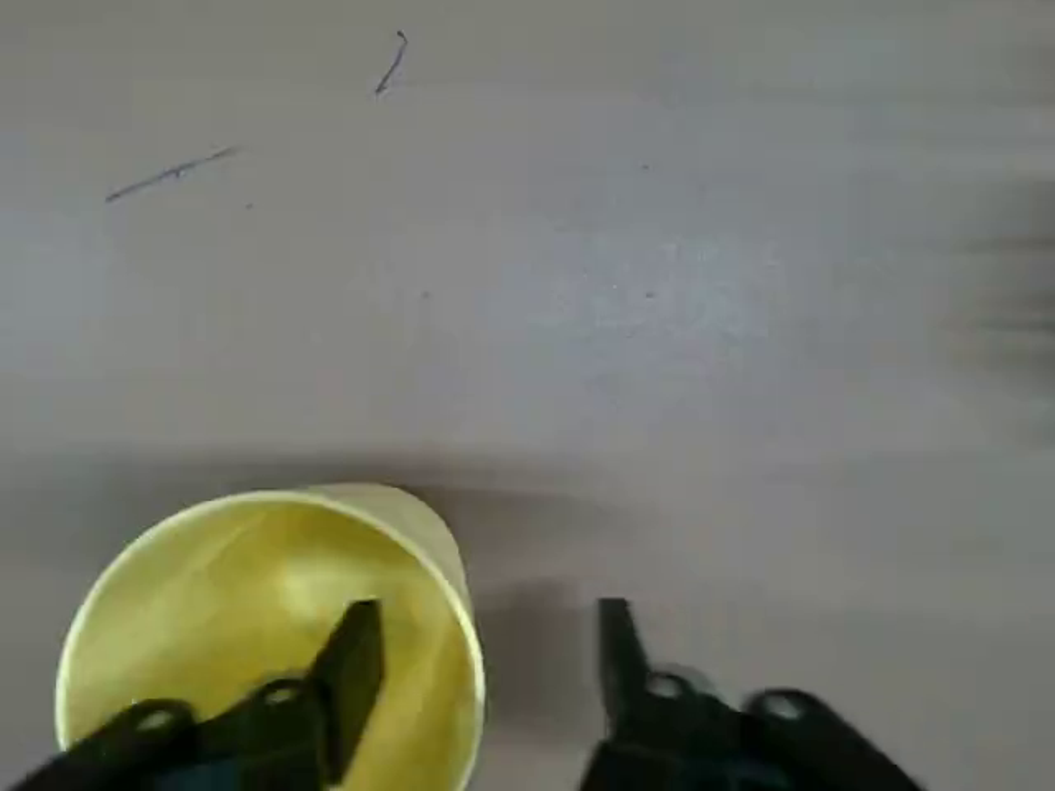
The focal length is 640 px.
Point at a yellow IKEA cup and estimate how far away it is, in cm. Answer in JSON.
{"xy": [225, 600], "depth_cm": 15.8}
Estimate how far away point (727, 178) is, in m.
0.20
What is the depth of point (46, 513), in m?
0.19
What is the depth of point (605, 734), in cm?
19.6
